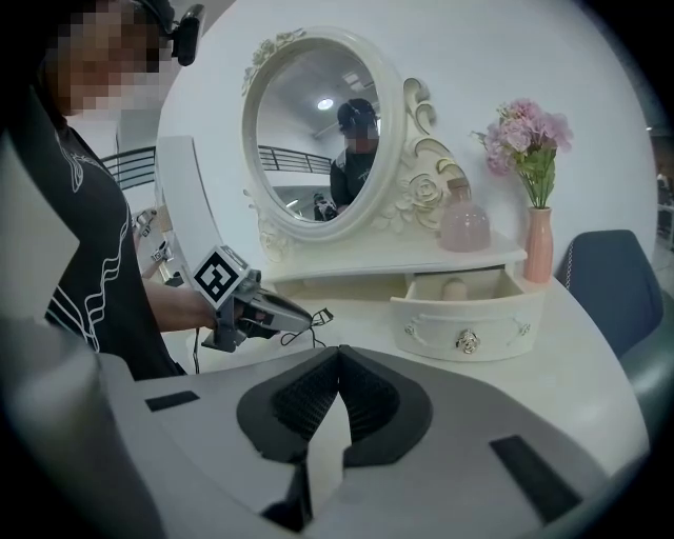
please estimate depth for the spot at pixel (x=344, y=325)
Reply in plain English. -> Roughly 11.5 inches.
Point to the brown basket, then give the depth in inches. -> I can't spot any brown basket.
